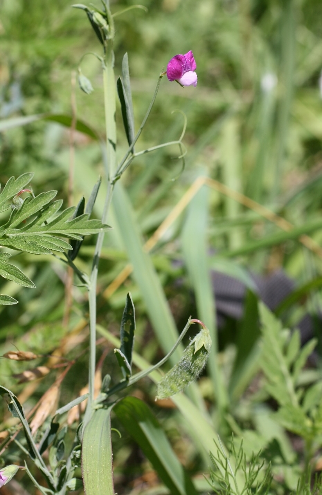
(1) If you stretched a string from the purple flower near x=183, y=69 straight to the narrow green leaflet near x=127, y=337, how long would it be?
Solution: 11 cm
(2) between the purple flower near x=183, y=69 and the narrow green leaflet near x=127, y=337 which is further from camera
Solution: The narrow green leaflet
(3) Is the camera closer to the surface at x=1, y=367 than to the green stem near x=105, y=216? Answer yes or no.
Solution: No
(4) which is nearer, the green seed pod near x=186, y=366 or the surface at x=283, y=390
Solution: The green seed pod near x=186, y=366
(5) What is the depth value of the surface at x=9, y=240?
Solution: 24 cm
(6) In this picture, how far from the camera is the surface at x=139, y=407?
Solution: 29 cm
